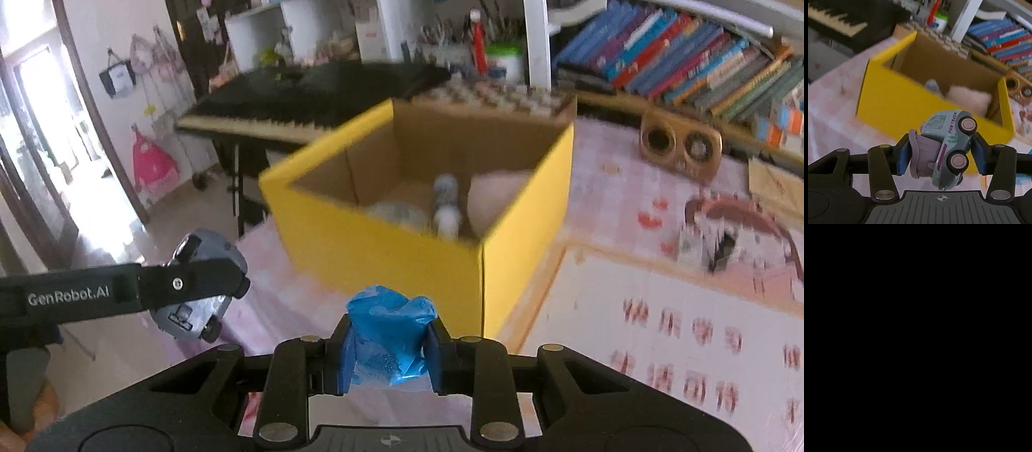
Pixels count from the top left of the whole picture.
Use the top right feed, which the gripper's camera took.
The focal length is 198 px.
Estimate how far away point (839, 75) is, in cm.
37.6
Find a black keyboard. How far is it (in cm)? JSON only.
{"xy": [811, 0], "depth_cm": 57.6}
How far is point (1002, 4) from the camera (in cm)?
88.3
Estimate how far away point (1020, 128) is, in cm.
53.4
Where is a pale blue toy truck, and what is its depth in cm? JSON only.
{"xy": [951, 145], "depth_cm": 12.1}
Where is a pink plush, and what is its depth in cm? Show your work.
Pixel: (969, 99)
Endpoints: (947, 93), (989, 106)
Size in pixels = sqrt((989 - 947)^2 + (106 - 93)^2) = 44 px
True size: about 9.5 cm
Depth = focal length * true size / size in pixels = 198 * 9.5 / 44 = 42.8 cm
